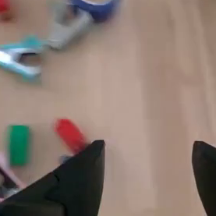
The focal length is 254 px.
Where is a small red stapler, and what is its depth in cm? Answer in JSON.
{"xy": [68, 134], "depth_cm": 24.3}
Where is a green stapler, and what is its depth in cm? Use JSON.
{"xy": [19, 144], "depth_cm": 23.7}
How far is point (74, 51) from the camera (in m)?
0.293
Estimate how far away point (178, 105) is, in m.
0.301
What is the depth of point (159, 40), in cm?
32.0
